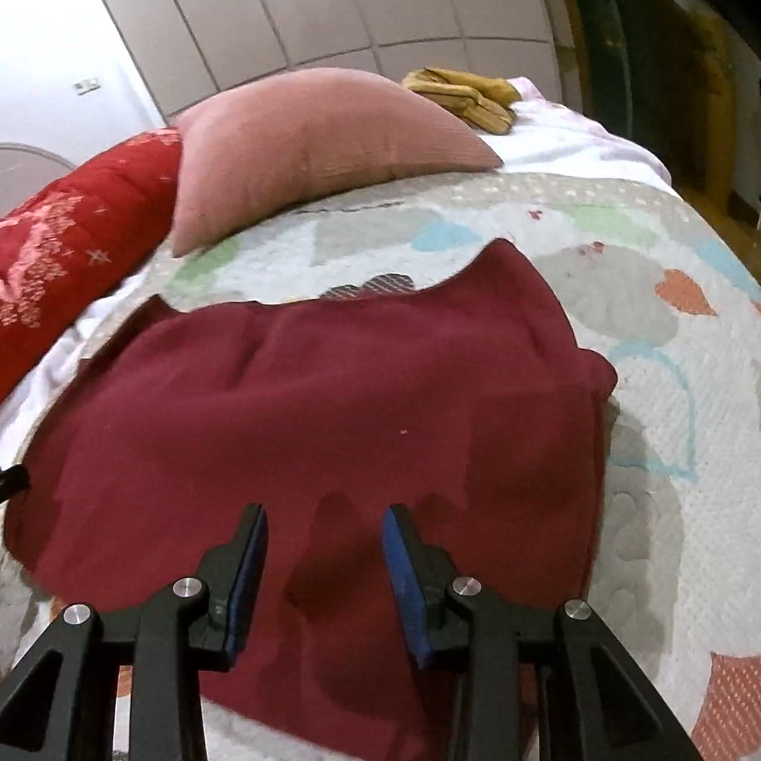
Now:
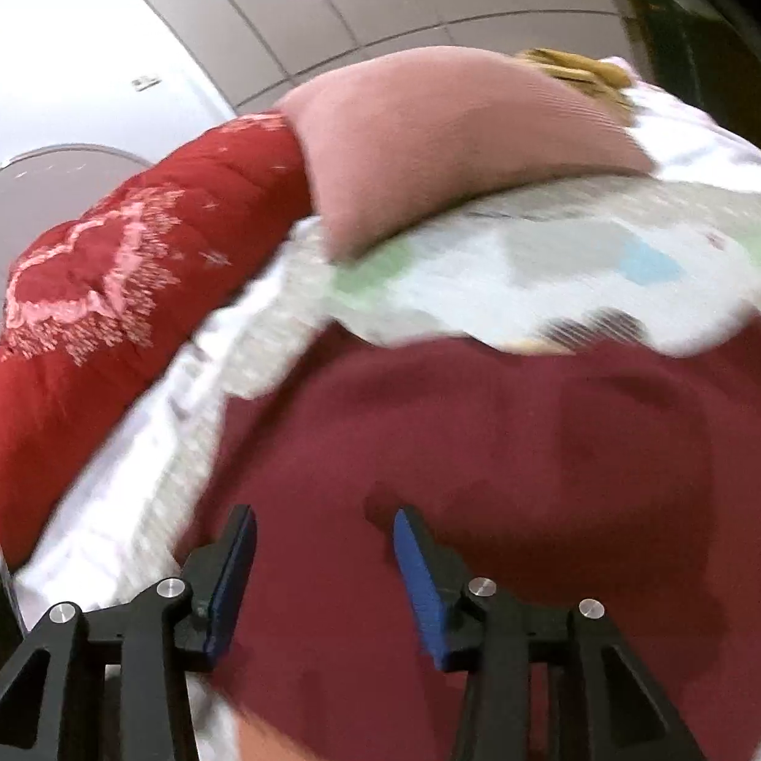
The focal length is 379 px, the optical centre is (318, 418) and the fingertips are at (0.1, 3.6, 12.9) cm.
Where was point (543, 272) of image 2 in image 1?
[340, 251]
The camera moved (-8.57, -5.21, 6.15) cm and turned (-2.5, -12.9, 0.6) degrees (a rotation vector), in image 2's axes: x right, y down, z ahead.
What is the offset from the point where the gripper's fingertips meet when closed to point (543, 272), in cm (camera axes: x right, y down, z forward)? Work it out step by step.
In image 1: (340, 251)
Lens distortion: too large to triangulate
Depth by eye: about 23.7 cm
Right of the camera: about 17.2 cm
Down from the camera: about -11.2 cm
Offset = (right, down, depth) - fingertips = (17.2, -11.2, 23.7) - (0.1, 3.6, 12.9) = (17.1, -14.8, 10.8) cm
If I closed now, would that point be between the fingertips? no
